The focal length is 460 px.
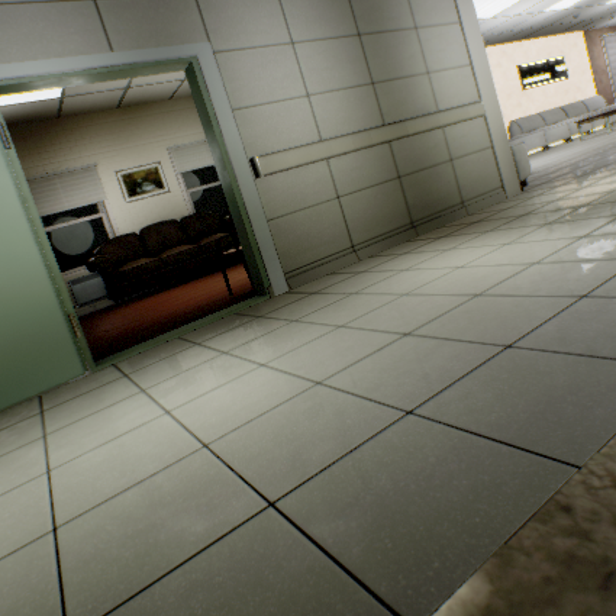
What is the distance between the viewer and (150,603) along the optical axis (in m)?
1.02

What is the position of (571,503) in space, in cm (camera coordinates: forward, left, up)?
(97, -50, -37)

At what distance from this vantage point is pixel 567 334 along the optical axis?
167cm

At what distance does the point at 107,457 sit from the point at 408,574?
4.27 ft

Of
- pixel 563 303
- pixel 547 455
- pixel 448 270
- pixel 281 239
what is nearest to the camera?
pixel 547 455

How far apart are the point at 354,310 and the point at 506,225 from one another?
1955 mm

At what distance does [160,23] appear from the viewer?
3391 mm

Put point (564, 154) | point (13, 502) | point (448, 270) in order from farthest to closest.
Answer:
point (564, 154) > point (448, 270) > point (13, 502)

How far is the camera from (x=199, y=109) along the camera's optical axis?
374cm

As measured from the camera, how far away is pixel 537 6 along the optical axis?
33.7 ft

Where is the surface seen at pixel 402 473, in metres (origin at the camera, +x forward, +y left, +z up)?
(1.20, -0.22, -0.40)

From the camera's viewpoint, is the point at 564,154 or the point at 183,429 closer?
the point at 183,429

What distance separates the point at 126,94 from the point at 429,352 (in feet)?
24.4

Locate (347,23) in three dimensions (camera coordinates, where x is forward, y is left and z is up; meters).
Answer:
(4.34, -0.38, 2.80)

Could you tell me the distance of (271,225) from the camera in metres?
3.99

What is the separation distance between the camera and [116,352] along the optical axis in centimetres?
371

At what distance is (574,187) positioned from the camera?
484cm

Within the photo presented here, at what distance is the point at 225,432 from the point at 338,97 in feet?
12.0

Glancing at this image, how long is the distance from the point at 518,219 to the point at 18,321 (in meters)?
3.95

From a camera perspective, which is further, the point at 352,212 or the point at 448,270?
the point at 352,212

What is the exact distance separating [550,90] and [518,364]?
16336 millimetres

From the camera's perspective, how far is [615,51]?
1630 centimetres

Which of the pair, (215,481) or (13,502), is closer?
(215,481)
